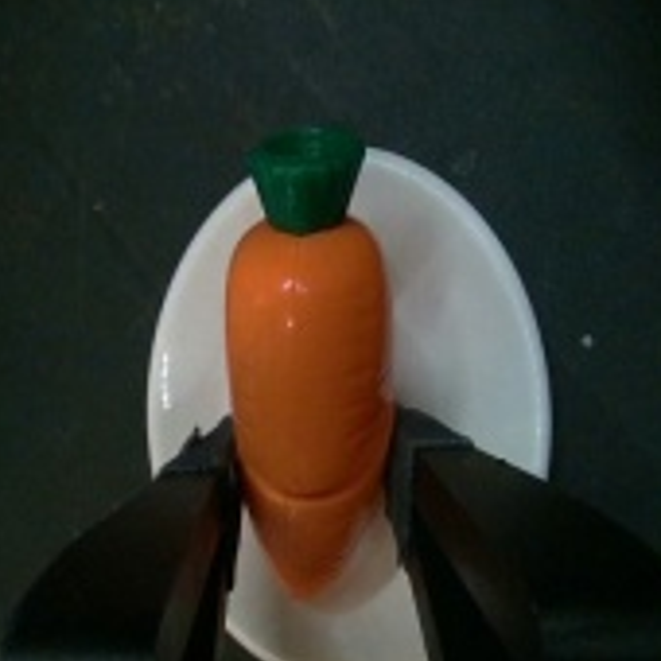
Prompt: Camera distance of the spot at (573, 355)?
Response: 14.9 centimeters

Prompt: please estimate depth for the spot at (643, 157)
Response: 14.8 centimeters

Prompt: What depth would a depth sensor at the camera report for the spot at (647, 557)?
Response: 8.0 centimeters

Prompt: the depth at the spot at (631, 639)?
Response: 7.3 centimeters

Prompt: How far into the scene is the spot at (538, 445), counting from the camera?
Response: 14.2 centimeters

